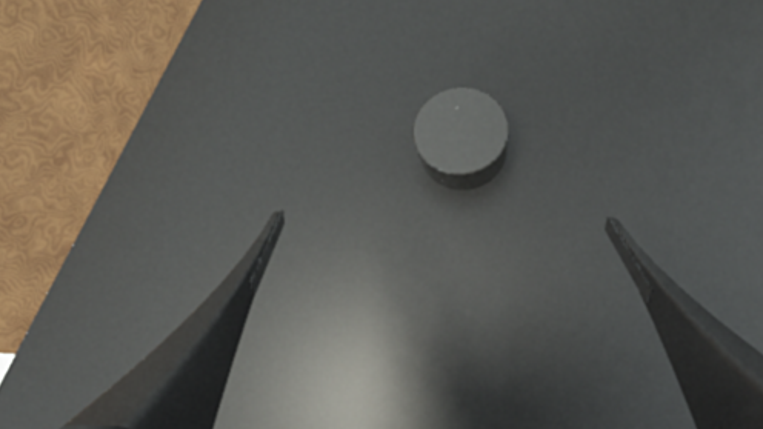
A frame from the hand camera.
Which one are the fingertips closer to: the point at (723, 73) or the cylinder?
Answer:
the cylinder
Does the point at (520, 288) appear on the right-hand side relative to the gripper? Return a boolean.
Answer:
true
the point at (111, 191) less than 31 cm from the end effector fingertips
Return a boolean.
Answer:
true
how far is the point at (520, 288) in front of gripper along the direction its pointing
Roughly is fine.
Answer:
5 cm
